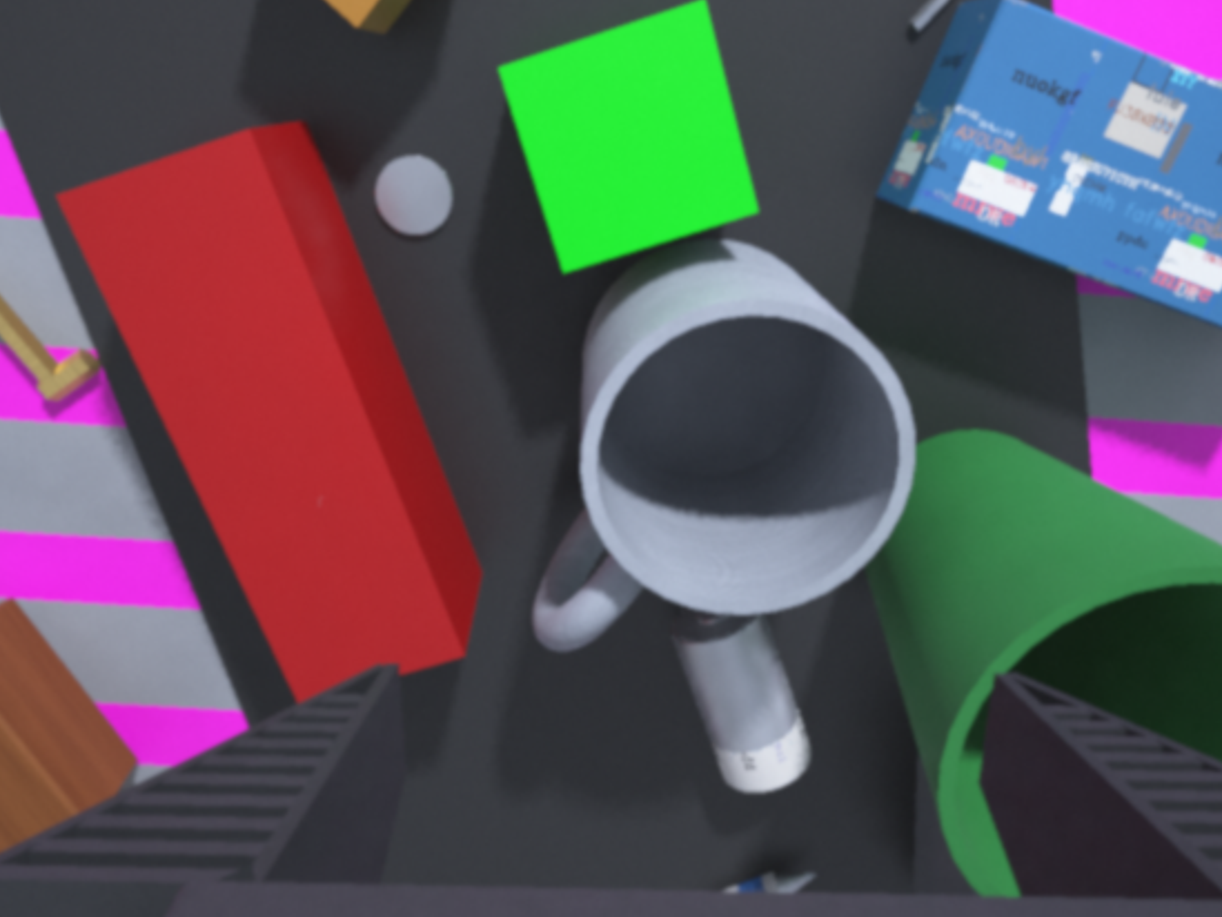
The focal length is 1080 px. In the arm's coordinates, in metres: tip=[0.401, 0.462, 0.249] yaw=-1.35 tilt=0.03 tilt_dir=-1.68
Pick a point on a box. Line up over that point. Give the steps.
Box: pixel (1116, 170)
Spot straight below the gripper: (638, 392)
Gap right in the image ≈ 0.103 m
Gap up in the image ≈ 0.059 m
Image right, in the arm's axes = (cos(yaw), sin(yaw)) = (cos(-1.35), sin(-1.35)) = (0.219, -0.976)
Image up, in the arm's axes = (-sin(yaw), cos(yaw)) = (0.976, 0.219)
Move = gap right × image right + gap up × image up = 0.103 × (0.219, -0.976) + 0.059 × (0.976, 0.219) = (0.080, -0.088) m
Goal = tip + move = (0.401, 0.462) + (0.080, -0.088) = (0.481, 0.374) m
Length of the move = √(0.080² + (-0.088)²) = 0.119 m
Lined up already (within 0.02 m)? 0.119 ≥ 0.02, so no
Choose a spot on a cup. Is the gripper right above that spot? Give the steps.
Cup: pixel (1136, 657)
Spot straight below the gripper: (638, 392)
Gap right in the image ≈ 0.118 m
Gap up in the image ≈ -0.052 m
Image right, in the arm's axes = (cos(yaw), sin(yaw)) = (cos(-1.35), sin(-1.35)) = (0.219, -0.976)
Image up, in the arm's axes = (-sin(yaw), cos(yaw)) = (0.976, 0.219)
Move = gap right × image right + gap up × image up = 0.118 × (0.219, -0.976) + (-0.052) × (0.976, 0.219) = (-0.025, -0.127) m
Goal = tip + move = (0.401, 0.462) + (-0.025, -0.127) = (0.376, 0.335) m
Length of the move = √((-0.025)² + (-0.127)²) = 0.129 m
Lined up (within 0.02 m)? 0.129 ≥ 0.02, so no
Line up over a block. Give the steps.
Block: pixel (631, 136)
Spot straight below the gripper: (638, 392)
Gap right in the image ≈ -0.005 m
Gap up in the image ≈ 0.066 m
Image right, in the arm's axes = (cos(yaw), sin(yaw)) = (cos(-1.35), sin(-1.35)) = (0.219, -0.976)
Image up, in the arm's axes = (-sin(yaw), cos(yaw)) = (0.976, 0.219)
Move = gap right × image right + gap up × image up = -0.005 × (0.219, -0.976) + 0.066 × (0.976, 0.219) = (0.063, 0.019) m
Goal = tip + move = (0.401, 0.462) + (0.063, 0.019) = (0.464, 0.481) m
Length of the move = √(0.063² + 0.019²) = 0.066 m
Lined up already (within 0.02 m)? 0.066 ≥ 0.02, so no
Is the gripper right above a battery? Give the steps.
Battery: pixel (742, 697)
Spot straight below the gripper: (638, 392)
Gap right in the image ≈ 0.029 m
Gap up in the image ≈ -0.078 m
Image right, in the arm's axes = (cos(yaw), sin(yaw)) = (cos(-1.35), sin(-1.35)) = (0.219, -0.976)
Image up, in the arm's axes = (-sin(yaw), cos(yaw)) = (0.976, 0.219)
Move = gap right × image right + gap up × image up = 0.029 × (0.219, -0.976) + (-0.078) × (0.976, 0.219) = (-0.070, -0.045) m
Goal = tip + move = (0.401, 0.462) + (-0.070, -0.045) = (0.331, 0.417) m
Length of the move = √((-0.070)² + (-0.045)²) = 0.083 m
Lined up (within 0.02 m)? 0.083 ≥ 0.02, so no
